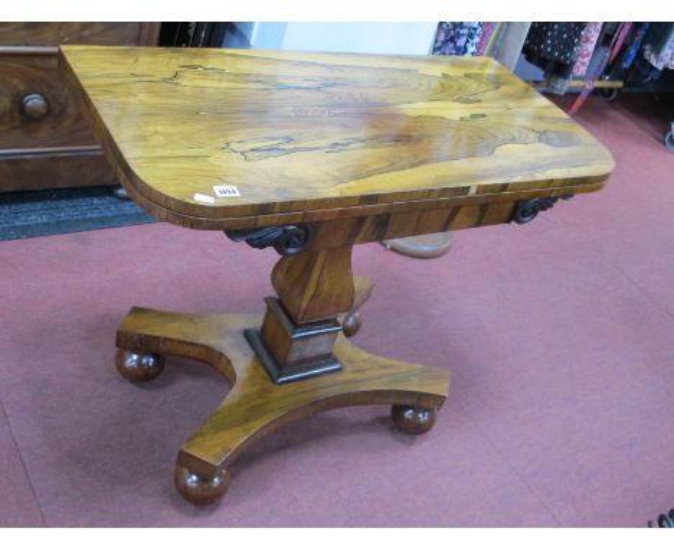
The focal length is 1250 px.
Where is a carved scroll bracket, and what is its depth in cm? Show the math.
Position in the image: (275, 238)
Opposite edges: (226, 235), (310, 238)
Span in the image = √((310 − 226)² + (238 − 235)²) = 84 px
Real span ≈ 12.4 cm
Distance = focal length × real span ÷ span in the image = 1250 × 12.4 ÷ 84 = 184.5 cm
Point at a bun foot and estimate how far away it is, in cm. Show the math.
Position in the image: (200, 486)
Opposite edges: (174, 481), (226, 489)
Span in the image = √((226 − 174)² + (489 − 481)²) = 53 px
Real span ≈ 8.7 cm
Distance = focal length × real span ÷ span in the image = 1250 × 8.7 ÷ 53 = 205.2 cm
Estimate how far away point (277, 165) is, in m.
1.83
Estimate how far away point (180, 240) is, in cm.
271.1
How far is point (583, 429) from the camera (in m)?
2.48
